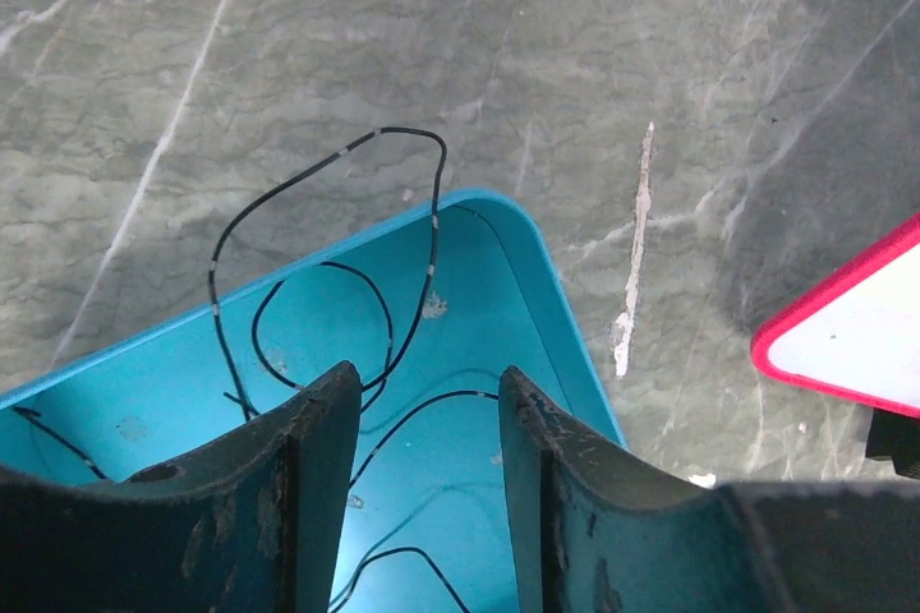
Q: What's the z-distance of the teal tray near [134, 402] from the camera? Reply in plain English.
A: In this image, the depth of the teal tray is roughly 19.8 centimetres.
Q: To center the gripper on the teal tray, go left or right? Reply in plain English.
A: In this image, the teal tray sits on the gripper's left.
